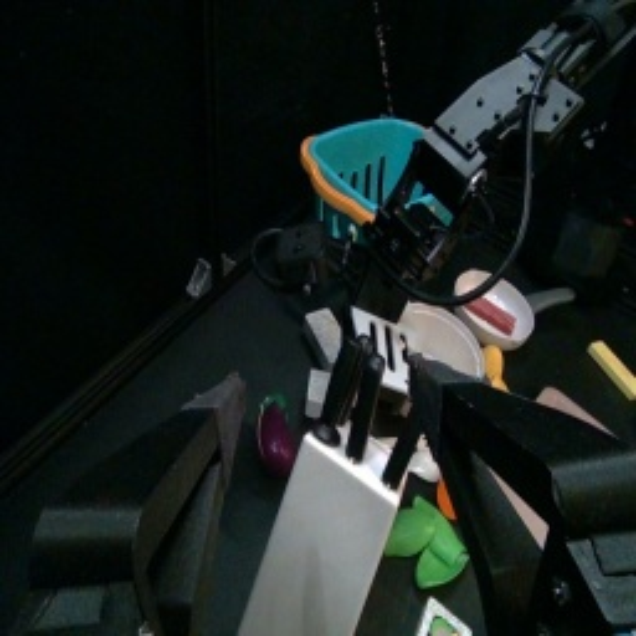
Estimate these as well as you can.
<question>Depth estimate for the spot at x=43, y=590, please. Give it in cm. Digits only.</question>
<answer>6.8</answer>
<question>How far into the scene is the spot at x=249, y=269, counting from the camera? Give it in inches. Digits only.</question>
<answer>24.3</answer>
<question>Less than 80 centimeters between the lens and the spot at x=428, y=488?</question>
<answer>Yes.</answer>
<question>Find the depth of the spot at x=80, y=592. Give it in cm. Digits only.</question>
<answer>6.9</answer>
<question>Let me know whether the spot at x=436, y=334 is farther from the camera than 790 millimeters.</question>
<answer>No.</answer>
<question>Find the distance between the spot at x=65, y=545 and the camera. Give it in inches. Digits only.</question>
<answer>2.7</answer>
